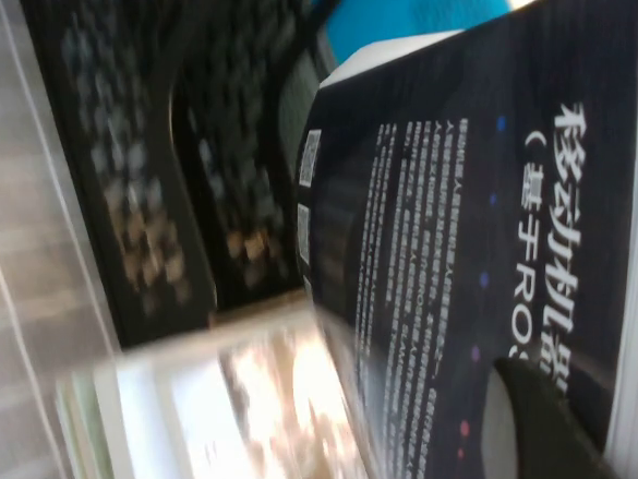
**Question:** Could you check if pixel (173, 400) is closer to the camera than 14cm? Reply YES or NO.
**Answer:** NO

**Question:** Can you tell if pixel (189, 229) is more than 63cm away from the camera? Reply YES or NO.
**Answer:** NO

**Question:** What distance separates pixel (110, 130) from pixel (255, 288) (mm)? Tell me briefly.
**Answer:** The straight-line distance between pixel (110, 130) and pixel (255, 288) is 132mm.

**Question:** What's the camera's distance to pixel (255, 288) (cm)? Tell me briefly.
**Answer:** The distance from the camera to pixel (255, 288) is 42cm.

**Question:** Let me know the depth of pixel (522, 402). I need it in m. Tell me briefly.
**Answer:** The distance from the camera to pixel (522, 402) is 0.09m.

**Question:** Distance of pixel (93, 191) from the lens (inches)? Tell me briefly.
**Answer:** The distance from the camera to pixel (93, 191) is 16in.

